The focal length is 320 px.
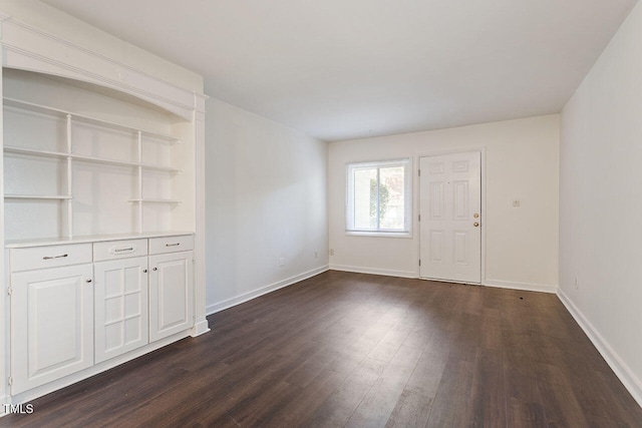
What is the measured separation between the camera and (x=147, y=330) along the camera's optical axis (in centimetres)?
256

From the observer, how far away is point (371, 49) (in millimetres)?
2561

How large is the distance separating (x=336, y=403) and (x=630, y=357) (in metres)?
1.93

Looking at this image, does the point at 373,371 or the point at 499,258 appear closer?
the point at 373,371

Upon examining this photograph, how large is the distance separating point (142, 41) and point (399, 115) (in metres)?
3.08

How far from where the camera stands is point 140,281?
253 cm

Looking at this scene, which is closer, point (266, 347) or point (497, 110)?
point (266, 347)

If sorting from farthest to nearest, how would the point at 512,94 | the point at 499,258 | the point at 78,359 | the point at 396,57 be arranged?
the point at 499,258 > the point at 512,94 > the point at 396,57 > the point at 78,359

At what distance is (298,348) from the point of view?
8.77 ft

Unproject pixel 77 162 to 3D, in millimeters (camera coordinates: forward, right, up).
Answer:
(2475, -1895, 398)

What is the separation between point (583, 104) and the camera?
3168 millimetres

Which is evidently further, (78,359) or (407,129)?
(407,129)

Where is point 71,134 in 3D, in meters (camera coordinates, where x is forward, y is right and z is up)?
(2.41, -1.89, 0.60)

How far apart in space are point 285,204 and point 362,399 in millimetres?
3291

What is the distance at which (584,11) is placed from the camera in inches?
81.3

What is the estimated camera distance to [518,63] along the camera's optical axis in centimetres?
280

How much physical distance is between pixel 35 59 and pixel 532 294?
5.57 m

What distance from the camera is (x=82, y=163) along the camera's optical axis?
250cm

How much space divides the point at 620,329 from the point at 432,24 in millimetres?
2498

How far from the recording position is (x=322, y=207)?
19.4 feet

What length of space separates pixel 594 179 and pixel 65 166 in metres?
4.34

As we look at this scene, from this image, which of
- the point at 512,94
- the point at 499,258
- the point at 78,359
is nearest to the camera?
the point at 78,359

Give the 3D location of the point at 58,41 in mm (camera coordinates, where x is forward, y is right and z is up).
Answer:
(2064, -1704, 1121)
